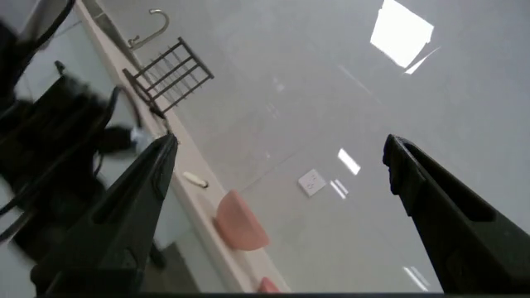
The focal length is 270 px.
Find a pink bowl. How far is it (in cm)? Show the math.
Pixel: (242, 232)
Edges: (221, 202), (254, 249)
Size in pixels = sqrt((254 - 221)^2 + (249 - 202)^2) = 57 px
True size: about 12.4 cm
Depth = focal length * true size / size in pixels = 270 * 12.4 / 57 = 58.7 cm
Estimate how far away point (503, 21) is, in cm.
128.6
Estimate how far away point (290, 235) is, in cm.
106.2
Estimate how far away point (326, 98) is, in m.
1.28
